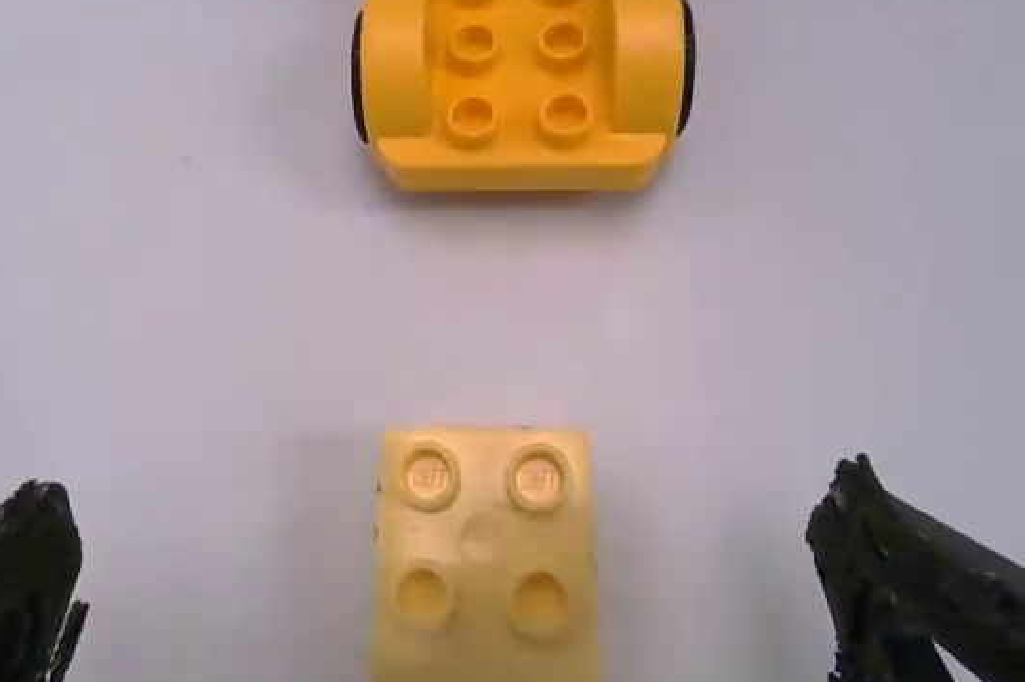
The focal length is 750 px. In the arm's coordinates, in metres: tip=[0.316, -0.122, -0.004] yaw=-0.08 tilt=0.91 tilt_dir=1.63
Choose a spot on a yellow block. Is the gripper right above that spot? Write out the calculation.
Yellow block: pixel (484, 509)
Going straight down, the gripper lands at: (450, 532)
Gap right in the picture: about 0.005 m
Gap up in the picture: about 0.003 m
Picture right, in the arm's axes = (cos(yaw), sin(yaw)) = (cos(-0.08), sin(-0.08)) = (0.997, -0.080)
Picture up, in the arm's axes = (-sin(yaw), cos(yaw)) = (0.080, 0.997)
Move = gap right * picture right + gap up * picture up = 0.005 * (0.997, -0.080) + 0.003 * (0.080, 0.997) = (0.005, 0.003) m
Target = tip + move = (0.316, -0.122) + (0.005, 0.003) = (0.321, -0.119) m
Length of the move = sqrt(0.005^2 + 0.003^2) = 0.006 m
Lined up (within 0.02 m)? 0.006 < 0.02, so yes
